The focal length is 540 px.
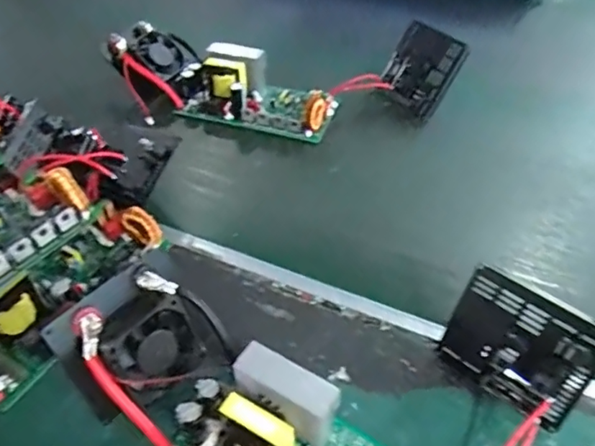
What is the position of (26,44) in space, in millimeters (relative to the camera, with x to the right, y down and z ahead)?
(-602, -397, 1210)

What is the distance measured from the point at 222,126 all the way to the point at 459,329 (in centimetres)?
36.2

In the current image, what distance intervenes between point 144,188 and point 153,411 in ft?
0.759

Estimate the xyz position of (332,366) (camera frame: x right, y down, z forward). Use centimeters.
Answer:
(2.7, 11.1, 42.3)

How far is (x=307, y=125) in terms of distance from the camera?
24.24 inches

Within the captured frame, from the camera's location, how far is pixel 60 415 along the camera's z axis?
0.395m

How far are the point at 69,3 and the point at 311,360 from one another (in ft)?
3.319

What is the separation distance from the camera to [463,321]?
416mm

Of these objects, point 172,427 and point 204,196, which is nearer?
point 172,427

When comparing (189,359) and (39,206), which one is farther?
(39,206)

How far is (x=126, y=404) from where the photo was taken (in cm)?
36.7

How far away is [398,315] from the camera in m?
0.469

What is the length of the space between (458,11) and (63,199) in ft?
2.439

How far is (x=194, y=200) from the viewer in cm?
62.7

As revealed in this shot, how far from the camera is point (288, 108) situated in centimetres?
66.6

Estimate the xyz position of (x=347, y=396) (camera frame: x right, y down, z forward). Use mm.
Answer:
(37, 129, 405)

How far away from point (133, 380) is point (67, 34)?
100.4cm

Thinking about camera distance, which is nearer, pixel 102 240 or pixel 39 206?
pixel 39 206

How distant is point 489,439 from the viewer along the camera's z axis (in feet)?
1.254

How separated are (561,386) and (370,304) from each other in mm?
160

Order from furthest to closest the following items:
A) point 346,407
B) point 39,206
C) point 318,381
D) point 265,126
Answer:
point 265,126 → point 39,206 → point 346,407 → point 318,381

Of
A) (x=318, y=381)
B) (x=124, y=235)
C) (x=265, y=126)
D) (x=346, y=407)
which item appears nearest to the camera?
(x=318, y=381)

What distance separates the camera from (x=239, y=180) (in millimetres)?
629
